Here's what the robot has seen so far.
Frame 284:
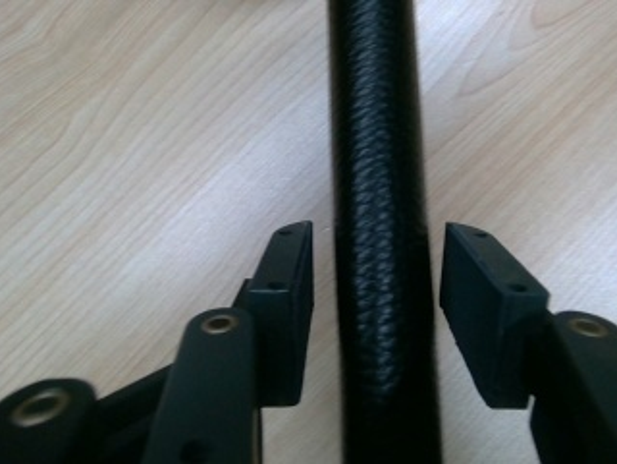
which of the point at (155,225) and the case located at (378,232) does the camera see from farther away The point at (155,225).
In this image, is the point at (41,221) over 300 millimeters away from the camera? No.
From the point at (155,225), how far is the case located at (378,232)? 136 millimeters.
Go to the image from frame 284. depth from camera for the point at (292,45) 201 millimeters.
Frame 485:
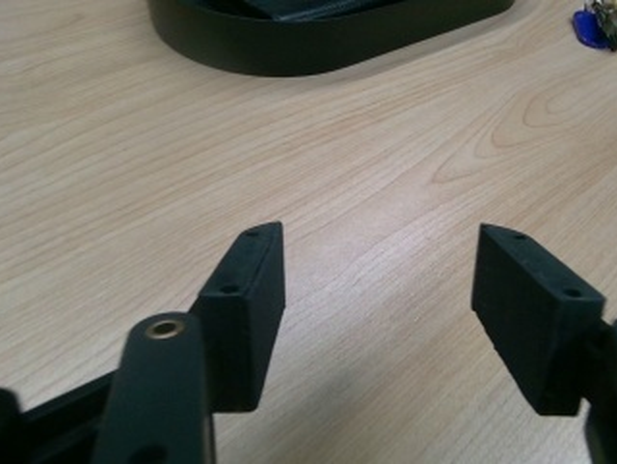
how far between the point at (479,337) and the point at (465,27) 235 millimeters.
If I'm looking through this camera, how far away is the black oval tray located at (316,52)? 225 millimeters.
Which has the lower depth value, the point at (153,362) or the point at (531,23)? The point at (153,362).
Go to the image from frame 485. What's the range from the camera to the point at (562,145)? 208 millimeters.
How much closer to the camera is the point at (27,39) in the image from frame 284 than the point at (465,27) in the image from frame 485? 57 millimeters.
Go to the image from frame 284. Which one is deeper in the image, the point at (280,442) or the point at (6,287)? The point at (6,287).
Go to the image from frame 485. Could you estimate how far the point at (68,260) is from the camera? 152 millimeters.
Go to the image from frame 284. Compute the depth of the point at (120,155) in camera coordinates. 206 millimeters.
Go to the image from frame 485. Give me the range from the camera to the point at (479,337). 140 millimeters.
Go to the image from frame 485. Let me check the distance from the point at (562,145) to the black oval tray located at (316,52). 138 millimeters.
